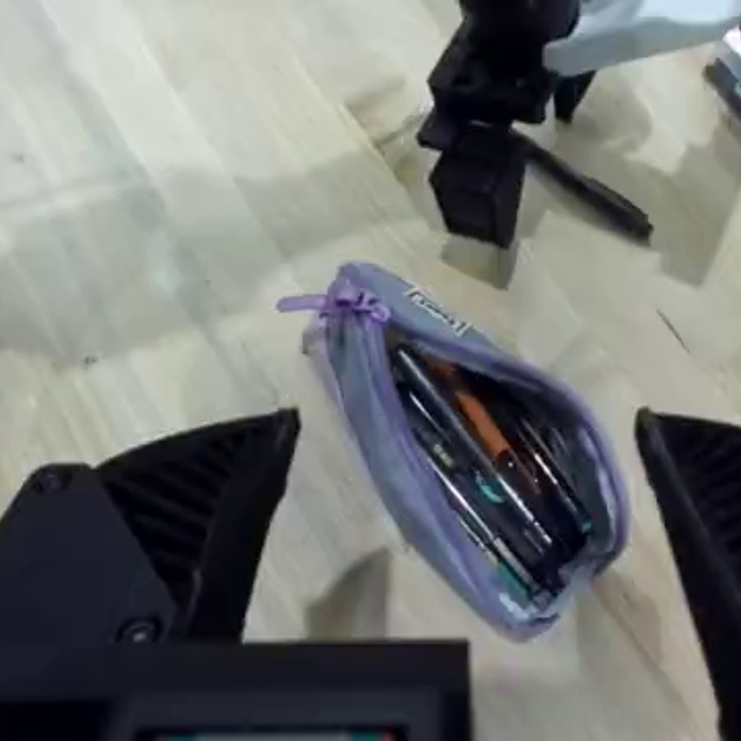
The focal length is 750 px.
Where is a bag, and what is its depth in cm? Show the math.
Position in the image: (472, 464)
Opposite edges: (355, 262), (572, 587)
Apparent size = √((572 - 355)² + (587 - 262)²) = 391 px
Real size ≈ 20.9 cm
Distance from the camera = focal length × real size / apparent size = 750 × 20.9 / 391 = 40.1 cm
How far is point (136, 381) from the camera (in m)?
0.45
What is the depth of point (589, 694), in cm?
40.9
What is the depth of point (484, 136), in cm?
39.3
